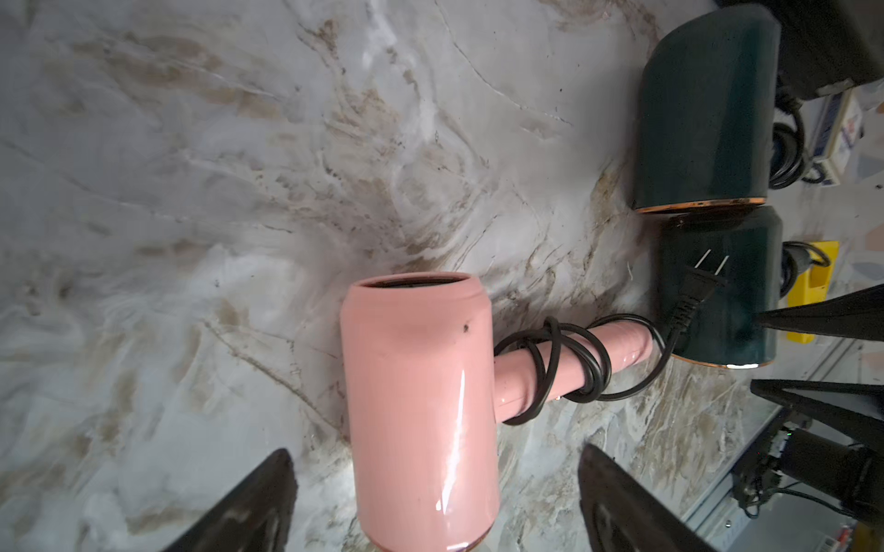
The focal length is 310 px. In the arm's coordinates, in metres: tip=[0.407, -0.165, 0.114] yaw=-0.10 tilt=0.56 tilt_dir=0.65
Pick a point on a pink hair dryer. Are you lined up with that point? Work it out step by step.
Pink hair dryer: at (431, 388)
Where the gripper would land: (403, 412)
Error right in the image ≈ 0.011 m
Error up in the image ≈ 0.009 m
Image right, in the arm's axes = (cos(yaw), sin(yaw)) = (cos(-0.10), sin(-0.10)) = (0.995, -0.100)
Image up, in the arm's axes = (-sin(yaw), cos(yaw)) = (0.100, 0.995)
Move = error right × image right + error up × image up = 0.011 × (0.995, -0.100) + 0.009 × (0.100, 0.995) = (0.012, 0.008) m
New position = tip + move = (0.407, -0.165) + (0.012, 0.008) = (0.419, -0.157) m
Distance to move = √(0.012² + 0.008²) = 0.014 m
Lined up (within 0.02 m)? 0.014 < 0.02, so yes
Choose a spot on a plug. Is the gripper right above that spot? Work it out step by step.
Plug: at (701, 280)
Where the gripper would land: (403, 412)
Error right in the image ≈ 0.241 m
Error up in the image ≈ 0.040 m
Image right, in the arm's axes = (cos(yaw), sin(yaw)) = (cos(-0.10), sin(-0.10)) = (0.995, -0.100)
Image up, in the arm's axes = (-sin(yaw), cos(yaw)) = (0.100, 0.995)
Move = error right × image right + error up × image up = 0.241 × (0.995, -0.100) + 0.040 × (0.100, 0.995) = (0.244, 0.016) m
New position = tip + move = (0.407, -0.165) + (0.244, 0.016) = (0.651, -0.149) m
Distance to move = √(0.244² + 0.016²) = 0.245 m
Lined up (within 0.02 m)? 0.245 ≥ 0.02, so no
